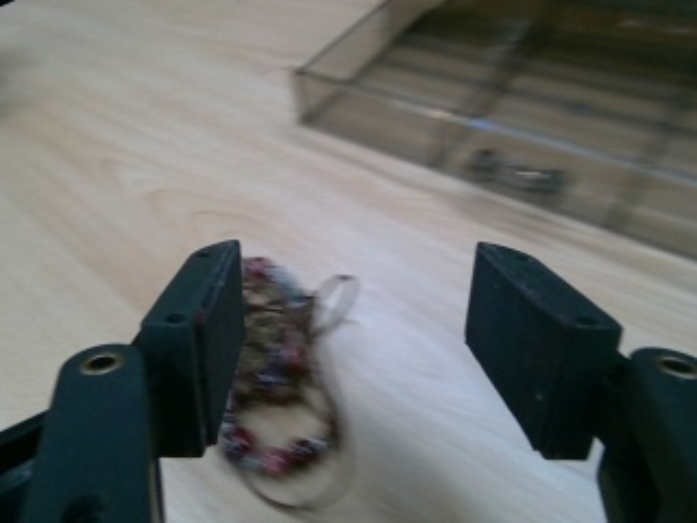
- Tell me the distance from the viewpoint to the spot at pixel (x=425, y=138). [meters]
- 0.20 m
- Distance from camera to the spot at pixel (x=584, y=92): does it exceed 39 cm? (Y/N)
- N
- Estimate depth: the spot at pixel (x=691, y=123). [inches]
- 8 in
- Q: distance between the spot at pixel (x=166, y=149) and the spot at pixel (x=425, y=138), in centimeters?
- 14 cm
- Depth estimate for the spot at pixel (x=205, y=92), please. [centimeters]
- 28 cm
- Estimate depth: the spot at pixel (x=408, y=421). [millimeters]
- 139 mm
